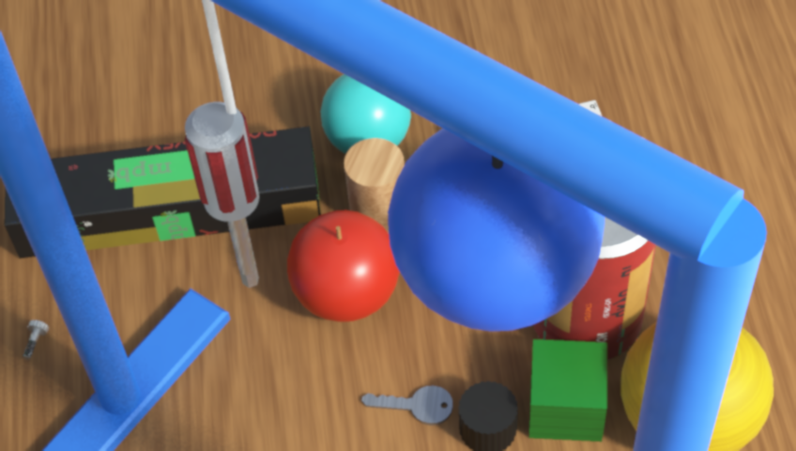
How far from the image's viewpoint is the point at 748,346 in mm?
838

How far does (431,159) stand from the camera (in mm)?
465

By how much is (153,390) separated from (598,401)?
10.07 inches

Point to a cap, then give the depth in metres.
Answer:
(488, 416), 0.869 metres

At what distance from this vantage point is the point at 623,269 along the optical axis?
82.9 cm

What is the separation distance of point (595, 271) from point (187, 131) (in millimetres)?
344

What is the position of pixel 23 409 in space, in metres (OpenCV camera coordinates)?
(-0.219, 0.107, 0.915)

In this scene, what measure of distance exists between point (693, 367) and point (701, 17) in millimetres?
648

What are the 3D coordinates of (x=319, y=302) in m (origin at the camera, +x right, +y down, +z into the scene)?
(-0.045, 0.044, 0.901)

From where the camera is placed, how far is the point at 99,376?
858mm

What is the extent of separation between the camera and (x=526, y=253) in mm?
452

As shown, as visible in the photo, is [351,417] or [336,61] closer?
[336,61]

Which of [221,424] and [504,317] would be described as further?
[221,424]

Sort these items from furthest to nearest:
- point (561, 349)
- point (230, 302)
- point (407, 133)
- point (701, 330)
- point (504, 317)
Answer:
point (407, 133)
point (230, 302)
point (561, 349)
point (504, 317)
point (701, 330)

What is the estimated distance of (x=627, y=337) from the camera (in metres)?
0.900

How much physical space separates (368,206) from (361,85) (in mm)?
77

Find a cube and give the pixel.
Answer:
(568, 390)

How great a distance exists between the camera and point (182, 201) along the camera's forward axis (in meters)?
0.945

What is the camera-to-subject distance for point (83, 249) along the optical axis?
30.43 inches
